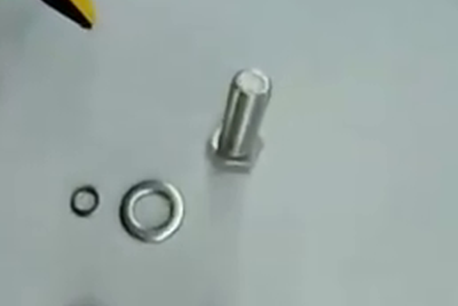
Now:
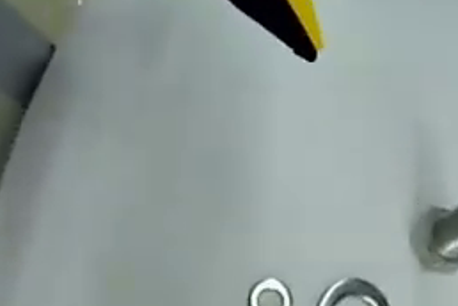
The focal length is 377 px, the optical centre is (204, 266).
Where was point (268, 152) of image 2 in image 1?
[94, 98]
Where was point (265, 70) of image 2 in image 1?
[102, 39]
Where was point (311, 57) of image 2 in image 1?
[89, 27]
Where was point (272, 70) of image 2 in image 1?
[107, 38]
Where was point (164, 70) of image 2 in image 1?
[28, 51]
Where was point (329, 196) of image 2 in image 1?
[136, 123]
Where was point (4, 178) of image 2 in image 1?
out of view
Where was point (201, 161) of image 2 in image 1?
[45, 111]
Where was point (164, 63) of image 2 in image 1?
[29, 45]
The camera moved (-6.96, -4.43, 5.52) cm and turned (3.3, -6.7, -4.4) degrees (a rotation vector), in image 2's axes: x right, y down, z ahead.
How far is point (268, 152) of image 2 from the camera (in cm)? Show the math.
In image 1: (94, 98)
Lens distortion: too large to triangulate
Estimated depth ≈ 17.9 cm
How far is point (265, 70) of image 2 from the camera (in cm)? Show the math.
In image 1: (102, 39)
Lens distortion: too large to triangulate
Estimated depth ≈ 19.3 cm
